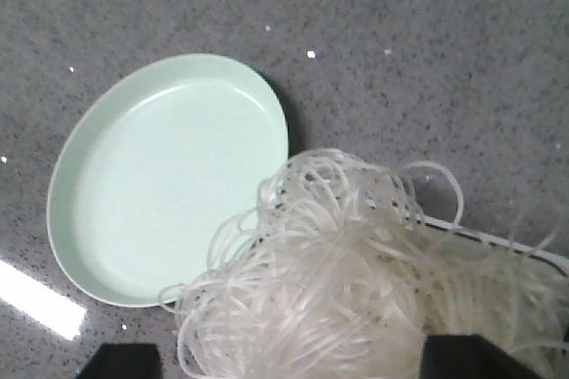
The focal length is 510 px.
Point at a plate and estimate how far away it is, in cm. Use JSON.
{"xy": [168, 156], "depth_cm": 36.3}
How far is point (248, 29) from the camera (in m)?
0.378
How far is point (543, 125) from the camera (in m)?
0.281
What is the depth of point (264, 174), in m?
0.325
